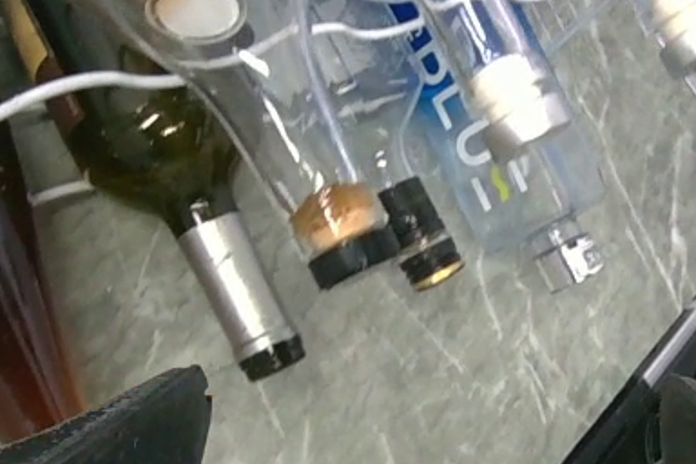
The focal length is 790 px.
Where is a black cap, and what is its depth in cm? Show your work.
Pixel: (361, 252)
Endpoints: (312, 276), (394, 238)
Apparent size = sqrt((394 - 312)**2 + (276 - 238)**2) = 90 px
Actual size ~ 2.8 cm
Depth = focal length * actual size / apparent size = 790 * 2.8 / 90 = 24.6 cm
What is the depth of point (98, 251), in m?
0.352
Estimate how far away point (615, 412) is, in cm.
48.0
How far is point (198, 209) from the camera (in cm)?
32.4
